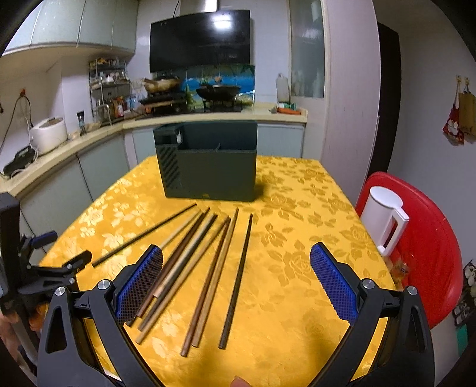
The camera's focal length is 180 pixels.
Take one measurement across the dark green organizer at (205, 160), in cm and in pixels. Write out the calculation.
Physical span ≈ 16.4 cm
Opposite edges: (203, 198), (205, 122)
Span in pixels = √((205 − 203)² + (198 − 122)²) = 76 px
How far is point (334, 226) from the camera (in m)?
0.318
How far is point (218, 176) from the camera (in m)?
0.368
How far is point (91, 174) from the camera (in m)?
0.778
